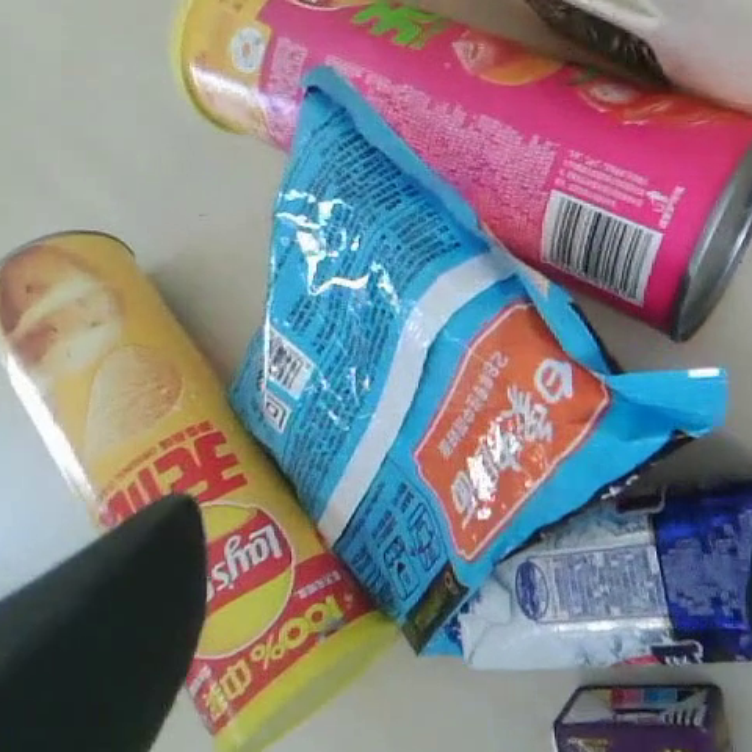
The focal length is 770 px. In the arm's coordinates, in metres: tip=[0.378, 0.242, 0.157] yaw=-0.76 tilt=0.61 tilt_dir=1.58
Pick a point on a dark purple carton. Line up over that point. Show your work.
Dark purple carton: at (680, 716)
Where the gripper would land: (653, 482)
Gap right in the image: about 0.005 m
Gap up in the image: about -0.070 m
Image right, in the arm's axes = (cos(yaw), sin(yaw)) = (cos(-0.76), sin(-0.76)) = (0.725, -0.689)
Image up, in the arm's axes = (-sin(yaw), cos(yaw)) = (0.689, 0.725)
Move = gap right * image right + gap up * image up = 0.005 * (0.725, -0.689) + (-0.070) * (0.689, 0.725) = (-0.045, -0.054) m
Target = tip + move = (0.378, 0.242) + (-0.045, -0.054) = (0.333, 0.188) m
Length of the move = sqrt((-0.045)^2 + (-0.054)^2) = 0.070 m
Lined up before the move (within 0.02 m)? 0.070 >= 0.02, so no
